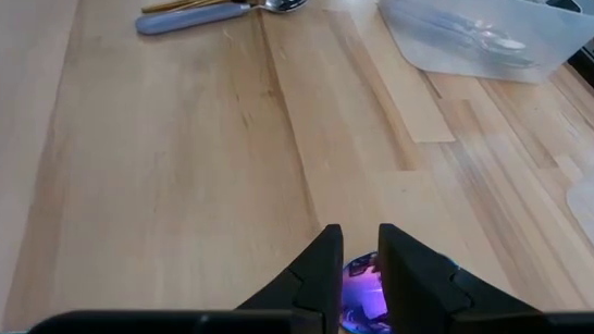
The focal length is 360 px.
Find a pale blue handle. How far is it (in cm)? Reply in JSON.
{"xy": [156, 23], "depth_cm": 25.8}
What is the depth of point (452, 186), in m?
0.252
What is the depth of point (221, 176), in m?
0.204
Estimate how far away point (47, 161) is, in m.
0.180
